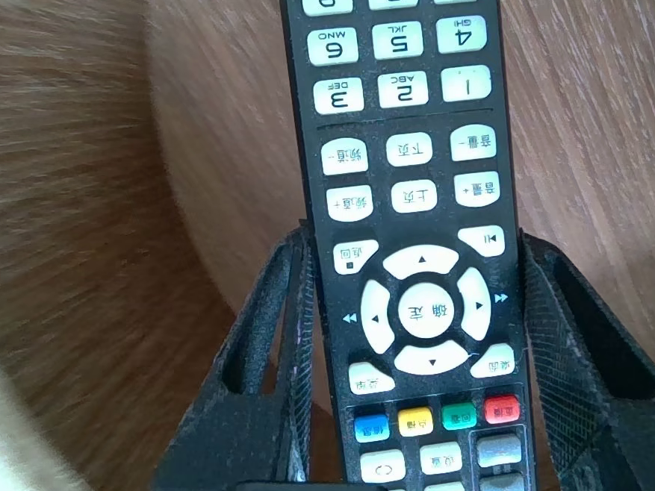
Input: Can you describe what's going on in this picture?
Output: A dark two-jawed gripper has a black remote control between its fingers. The remote has mostly white buttons with Chinese labels and digits, plus a row of blue, yellow, green and red ones, and it appears upside down. Brown wood-grain surfaces fill the background.
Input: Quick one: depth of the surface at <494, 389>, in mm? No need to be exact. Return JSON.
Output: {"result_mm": 109}
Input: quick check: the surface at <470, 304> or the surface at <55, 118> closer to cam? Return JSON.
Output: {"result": "surface at <470, 304>"}
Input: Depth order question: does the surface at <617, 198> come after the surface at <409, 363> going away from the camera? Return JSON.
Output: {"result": true}
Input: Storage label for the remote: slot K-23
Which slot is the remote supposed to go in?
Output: Slot K-23
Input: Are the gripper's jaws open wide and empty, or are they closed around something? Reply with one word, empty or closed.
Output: Closed
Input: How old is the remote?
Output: I can't tell its age from the photo.
